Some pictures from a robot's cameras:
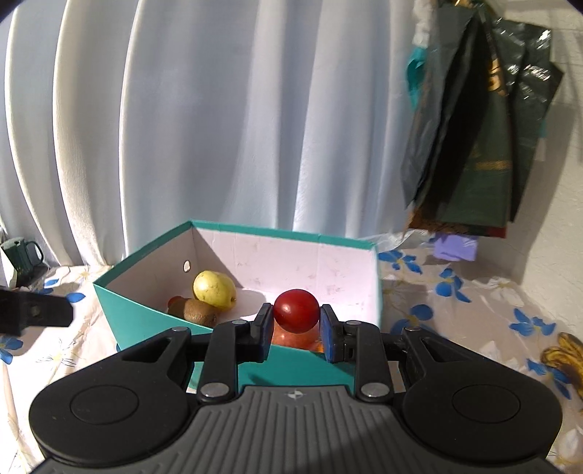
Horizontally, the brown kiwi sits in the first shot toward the left.
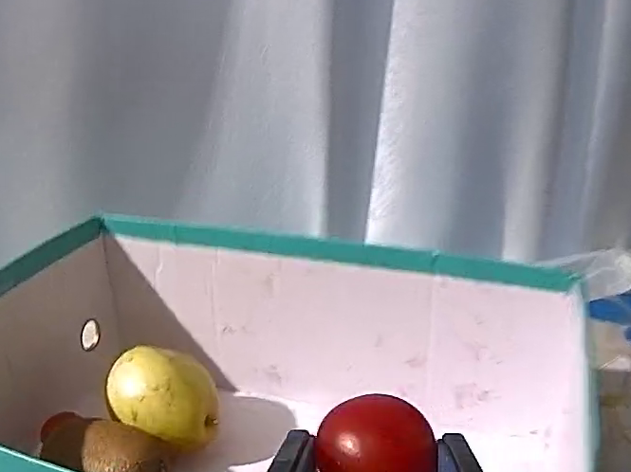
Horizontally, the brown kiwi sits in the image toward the left.
